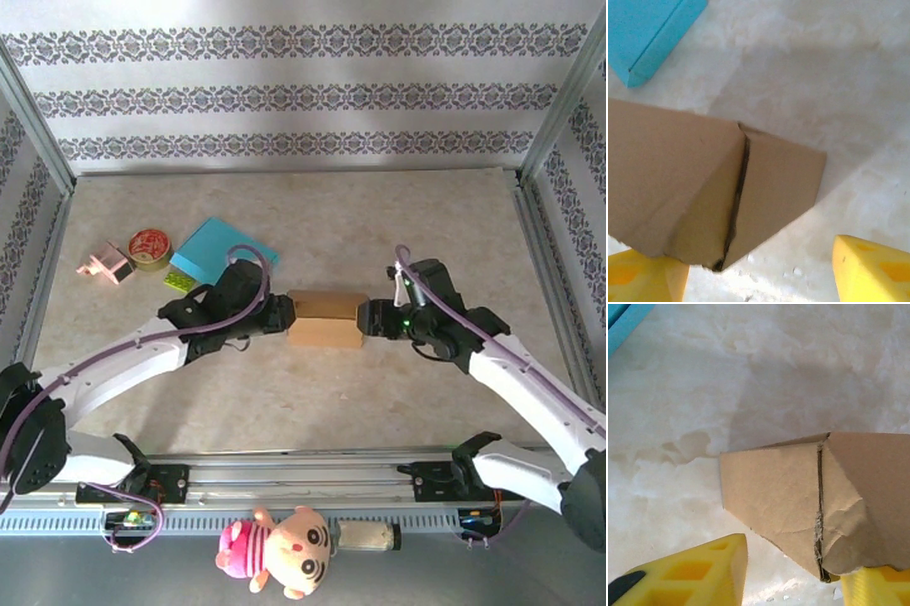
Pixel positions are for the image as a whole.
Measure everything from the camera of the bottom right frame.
1. Tell me whether the paper box located at (908, 493) is left or right of the end effector.
right
